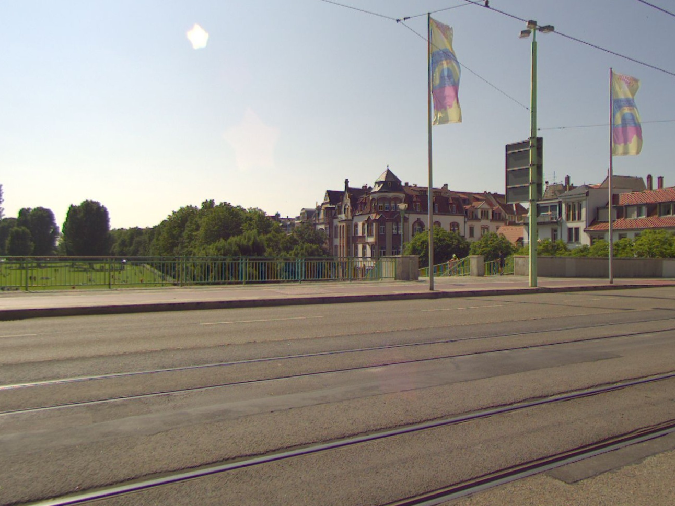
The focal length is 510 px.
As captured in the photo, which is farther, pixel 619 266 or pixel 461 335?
pixel 619 266

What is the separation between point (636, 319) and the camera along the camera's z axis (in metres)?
10.5

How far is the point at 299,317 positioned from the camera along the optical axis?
1133 cm

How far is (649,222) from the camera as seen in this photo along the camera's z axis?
2093 inches

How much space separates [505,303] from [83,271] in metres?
13.7

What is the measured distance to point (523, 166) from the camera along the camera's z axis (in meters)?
22.3

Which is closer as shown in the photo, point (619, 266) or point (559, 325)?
point (559, 325)

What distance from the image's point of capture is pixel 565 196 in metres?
63.5

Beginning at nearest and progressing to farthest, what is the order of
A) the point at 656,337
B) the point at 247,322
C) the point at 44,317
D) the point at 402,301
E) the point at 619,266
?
the point at 656,337 → the point at 247,322 → the point at 44,317 → the point at 402,301 → the point at 619,266

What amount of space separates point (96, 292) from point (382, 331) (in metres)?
10.1

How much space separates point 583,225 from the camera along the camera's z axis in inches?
2374

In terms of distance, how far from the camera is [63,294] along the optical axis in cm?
1450

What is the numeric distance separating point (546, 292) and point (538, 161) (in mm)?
6222

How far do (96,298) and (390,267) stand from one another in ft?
49.7

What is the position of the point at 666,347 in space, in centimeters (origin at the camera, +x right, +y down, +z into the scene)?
(474, 131, 738)

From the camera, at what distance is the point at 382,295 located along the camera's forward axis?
1726 centimetres

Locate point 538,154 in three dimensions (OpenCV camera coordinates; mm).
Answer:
(8515, -4007, 21638)

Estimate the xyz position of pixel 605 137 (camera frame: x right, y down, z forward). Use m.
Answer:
(12.85, -5.35, 24.48)

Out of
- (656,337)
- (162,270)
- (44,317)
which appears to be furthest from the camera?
(162,270)

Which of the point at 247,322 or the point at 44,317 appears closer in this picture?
the point at 247,322

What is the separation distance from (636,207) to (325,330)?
2311 inches

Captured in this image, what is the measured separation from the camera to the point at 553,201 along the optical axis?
65.2 m

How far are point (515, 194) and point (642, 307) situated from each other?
1093cm
